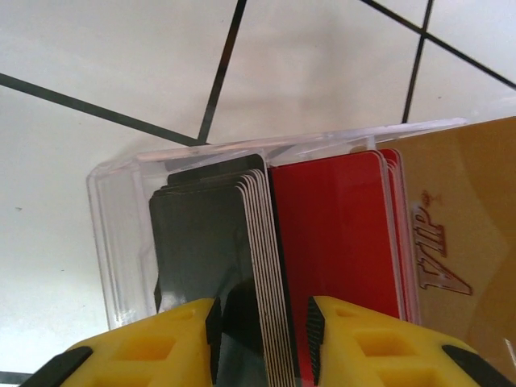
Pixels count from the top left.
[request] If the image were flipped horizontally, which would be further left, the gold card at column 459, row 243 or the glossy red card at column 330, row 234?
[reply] the gold card
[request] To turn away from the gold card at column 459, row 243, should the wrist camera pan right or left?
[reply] left
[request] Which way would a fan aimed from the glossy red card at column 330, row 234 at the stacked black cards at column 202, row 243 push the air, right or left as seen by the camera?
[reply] left
